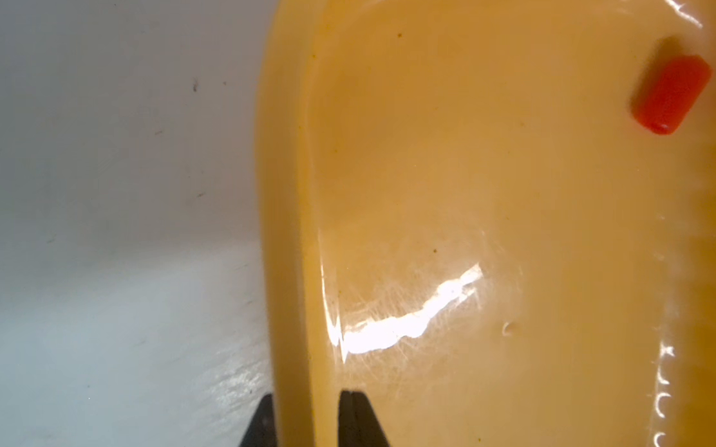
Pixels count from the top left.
between the point at (230, 37) and the point at (617, 76) which is further from camera
I think the point at (617, 76).
between the point at (10, 395) and the point at (295, 388) which is further from camera
I think the point at (10, 395).
between the point at (126, 163) and the point at (173, 392) which is further from camera
I think the point at (173, 392).
Is it more than 20 cm from the camera to the point at (600, 26)?
No
